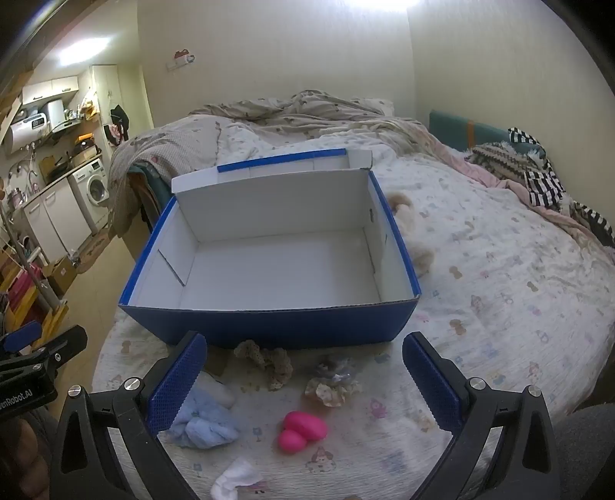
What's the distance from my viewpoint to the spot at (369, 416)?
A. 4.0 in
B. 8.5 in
B
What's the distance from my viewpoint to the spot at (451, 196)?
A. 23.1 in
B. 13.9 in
A
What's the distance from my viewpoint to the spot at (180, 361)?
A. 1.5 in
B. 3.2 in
B
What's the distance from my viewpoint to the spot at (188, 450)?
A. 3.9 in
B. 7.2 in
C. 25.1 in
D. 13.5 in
B
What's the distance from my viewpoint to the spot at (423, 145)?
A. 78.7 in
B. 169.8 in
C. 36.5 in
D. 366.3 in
C
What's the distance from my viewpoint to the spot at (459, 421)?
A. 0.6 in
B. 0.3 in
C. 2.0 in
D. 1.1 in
C
